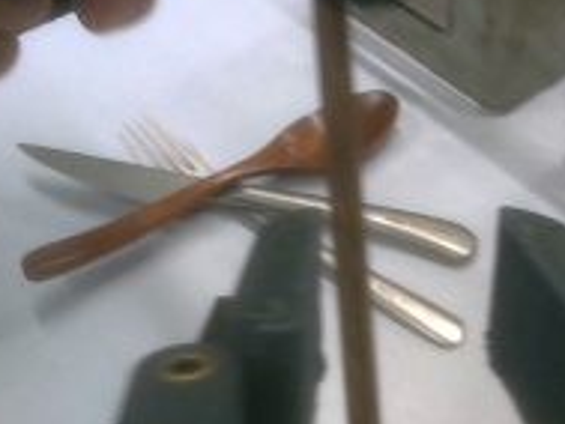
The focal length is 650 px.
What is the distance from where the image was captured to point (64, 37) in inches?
17.27

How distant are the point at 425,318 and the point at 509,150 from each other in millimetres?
99

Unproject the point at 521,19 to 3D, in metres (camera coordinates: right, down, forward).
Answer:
(0.104, -0.084, 0.272)

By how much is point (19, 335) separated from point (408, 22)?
23.5 centimetres

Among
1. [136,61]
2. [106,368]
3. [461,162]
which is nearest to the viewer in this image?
[106,368]

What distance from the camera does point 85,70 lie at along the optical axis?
0.410 m

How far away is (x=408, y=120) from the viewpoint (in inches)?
12.60

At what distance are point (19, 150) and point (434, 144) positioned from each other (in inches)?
8.81

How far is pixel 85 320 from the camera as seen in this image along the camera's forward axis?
28.2 centimetres

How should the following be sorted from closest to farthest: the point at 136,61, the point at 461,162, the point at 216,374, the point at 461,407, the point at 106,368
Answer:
the point at 216,374 → the point at 461,407 → the point at 106,368 → the point at 461,162 → the point at 136,61

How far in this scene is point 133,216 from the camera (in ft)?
0.962

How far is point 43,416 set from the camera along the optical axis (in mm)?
257

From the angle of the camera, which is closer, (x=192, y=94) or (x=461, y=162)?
(x=461, y=162)

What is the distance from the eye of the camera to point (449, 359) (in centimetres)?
23.2

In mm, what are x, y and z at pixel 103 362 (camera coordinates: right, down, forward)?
(-70, 60, 267)

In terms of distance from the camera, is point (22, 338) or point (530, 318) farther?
point (22, 338)

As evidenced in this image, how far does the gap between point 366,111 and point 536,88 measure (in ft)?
0.281

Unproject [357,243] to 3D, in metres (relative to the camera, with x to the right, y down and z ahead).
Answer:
(0.016, 0.006, 0.132)

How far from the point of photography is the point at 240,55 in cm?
38.7

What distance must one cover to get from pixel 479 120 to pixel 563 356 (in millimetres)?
253

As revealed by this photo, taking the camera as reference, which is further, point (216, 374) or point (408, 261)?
point (408, 261)

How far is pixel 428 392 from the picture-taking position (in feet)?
0.741

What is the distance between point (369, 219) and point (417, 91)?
9.3 centimetres
